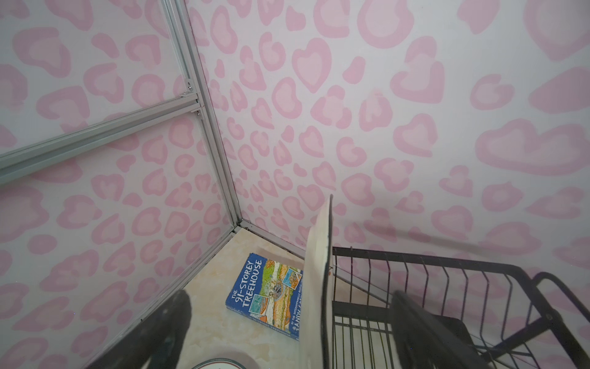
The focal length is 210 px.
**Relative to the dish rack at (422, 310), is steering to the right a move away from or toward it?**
Toward

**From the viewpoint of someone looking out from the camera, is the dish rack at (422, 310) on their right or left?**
Right

